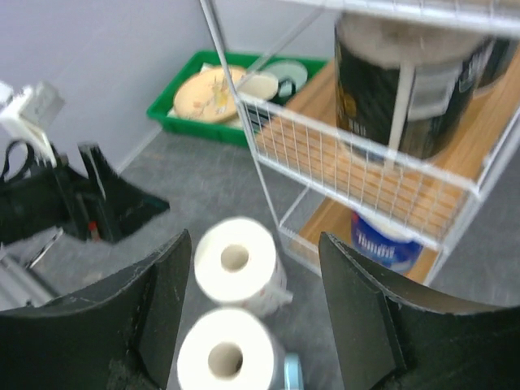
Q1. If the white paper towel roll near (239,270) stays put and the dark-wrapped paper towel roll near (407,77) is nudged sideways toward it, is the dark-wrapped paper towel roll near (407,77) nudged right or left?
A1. Left

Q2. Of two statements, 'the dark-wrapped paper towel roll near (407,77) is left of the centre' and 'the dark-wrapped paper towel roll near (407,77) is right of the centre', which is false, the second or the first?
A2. The first

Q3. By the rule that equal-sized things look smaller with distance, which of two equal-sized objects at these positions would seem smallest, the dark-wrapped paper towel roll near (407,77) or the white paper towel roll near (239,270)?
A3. The white paper towel roll

